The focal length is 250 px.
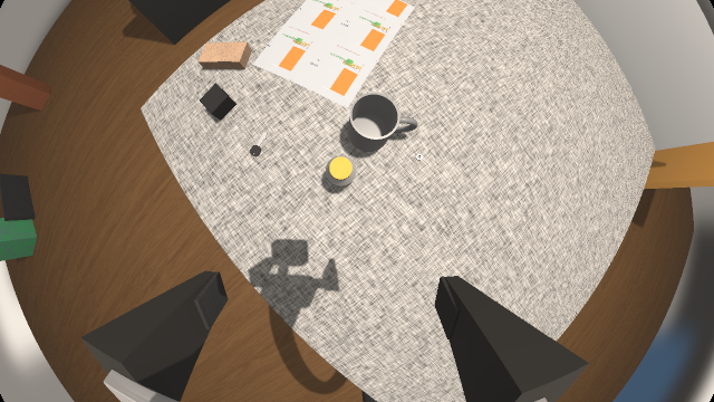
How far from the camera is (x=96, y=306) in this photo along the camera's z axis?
3.331ft

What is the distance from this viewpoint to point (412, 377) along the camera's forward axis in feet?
1.394

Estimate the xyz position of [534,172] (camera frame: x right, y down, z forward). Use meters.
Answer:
(0.376, -0.060, 0.440)

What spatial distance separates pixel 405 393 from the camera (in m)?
0.424

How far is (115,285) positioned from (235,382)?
3.287ft

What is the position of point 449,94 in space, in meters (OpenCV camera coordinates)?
(0.175, -0.202, 0.429)

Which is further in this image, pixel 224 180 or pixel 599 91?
pixel 599 91

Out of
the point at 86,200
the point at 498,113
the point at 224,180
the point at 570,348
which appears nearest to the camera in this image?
the point at 224,180

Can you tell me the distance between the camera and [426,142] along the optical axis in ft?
1.397

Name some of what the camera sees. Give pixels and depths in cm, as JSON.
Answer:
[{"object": "bottle", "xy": [340, 171], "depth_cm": 32.8}, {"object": "block", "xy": [218, 102], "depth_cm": 36.3}, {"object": "mug", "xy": [375, 122], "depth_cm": 41.7}, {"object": "key", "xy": [257, 146], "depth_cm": 40.6}, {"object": "box", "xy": [225, 56], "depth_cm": 37.3}]

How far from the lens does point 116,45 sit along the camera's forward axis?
3.353 ft

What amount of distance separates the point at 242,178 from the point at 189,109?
0.634 feet

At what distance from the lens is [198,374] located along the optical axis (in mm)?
1068

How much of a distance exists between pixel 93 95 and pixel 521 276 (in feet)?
8.428

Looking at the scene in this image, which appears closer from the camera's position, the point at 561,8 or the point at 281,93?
the point at 281,93

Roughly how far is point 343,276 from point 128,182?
1.474 meters

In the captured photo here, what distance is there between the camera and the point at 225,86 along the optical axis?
1.329 feet

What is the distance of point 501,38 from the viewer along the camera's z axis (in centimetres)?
43.9
